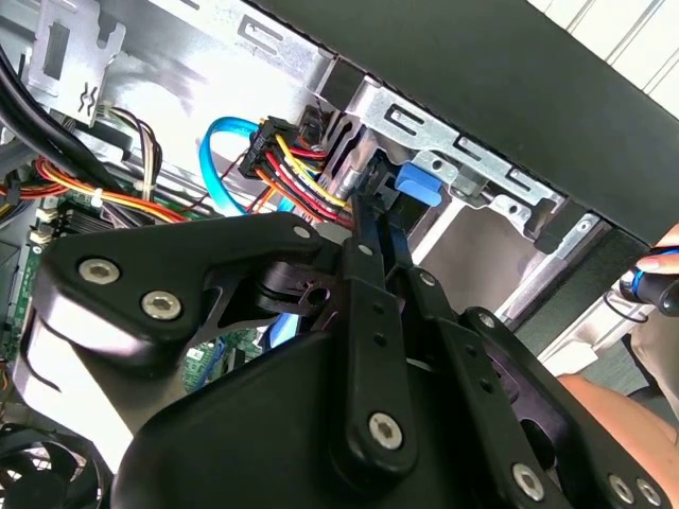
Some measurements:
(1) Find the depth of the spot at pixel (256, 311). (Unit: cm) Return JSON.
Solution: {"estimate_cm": 10.9}
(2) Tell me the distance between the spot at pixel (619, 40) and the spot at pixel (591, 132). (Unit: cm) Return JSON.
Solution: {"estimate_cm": 21.3}
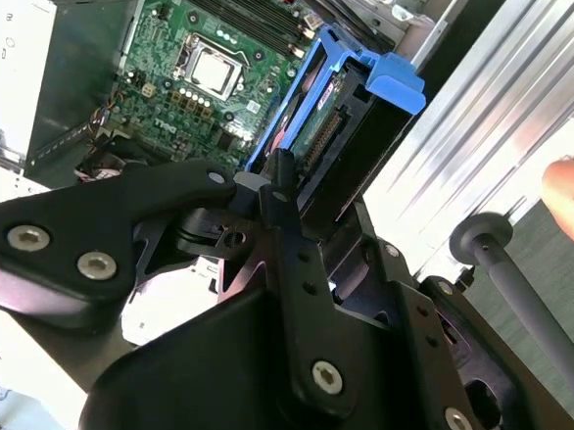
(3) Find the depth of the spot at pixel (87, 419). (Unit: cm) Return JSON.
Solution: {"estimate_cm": 5.2}
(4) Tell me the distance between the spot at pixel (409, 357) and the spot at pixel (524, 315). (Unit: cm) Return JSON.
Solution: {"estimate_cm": 45.9}
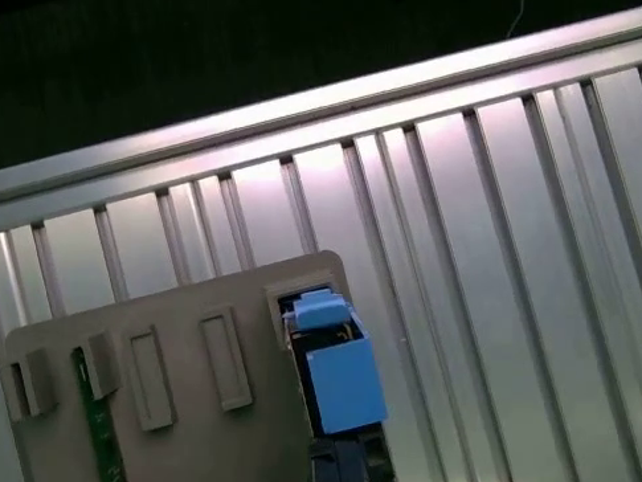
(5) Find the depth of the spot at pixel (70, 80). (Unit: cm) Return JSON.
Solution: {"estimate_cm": 110.5}
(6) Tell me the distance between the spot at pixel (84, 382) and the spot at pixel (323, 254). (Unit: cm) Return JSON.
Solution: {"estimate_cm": 15.3}
